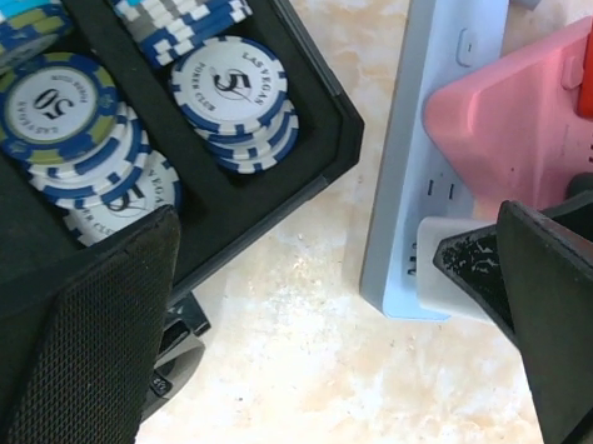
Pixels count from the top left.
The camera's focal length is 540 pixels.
- How far must the jaws travel forward to reach the level of the pink power strip? A rough figure will do. Tell me briefly.
- Roughly 8cm.
- sideways move needed to align with the pink power strip? A rough figure will do. Tell me briefly.
- Estimate: 8cm right.
- From this vantage point, how far off is the poker chip case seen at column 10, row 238? A rough figure will do. Tell me briefly.
- It's roughly 16cm from the lens.
- The poker chip case sits on which side of the fingers, left or right? Tell me briefly.
- Going by the photo, left.
